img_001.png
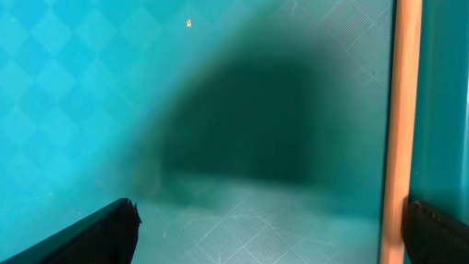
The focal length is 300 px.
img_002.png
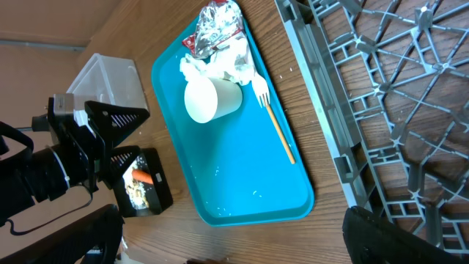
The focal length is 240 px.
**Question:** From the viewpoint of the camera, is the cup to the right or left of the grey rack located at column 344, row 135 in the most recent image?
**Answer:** left

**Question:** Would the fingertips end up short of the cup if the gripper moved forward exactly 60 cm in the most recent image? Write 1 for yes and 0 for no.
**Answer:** 0

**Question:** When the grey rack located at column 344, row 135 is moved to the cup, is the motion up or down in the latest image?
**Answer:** up

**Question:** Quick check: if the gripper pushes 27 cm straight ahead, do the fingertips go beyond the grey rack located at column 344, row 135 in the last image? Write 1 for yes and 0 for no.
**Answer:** 1

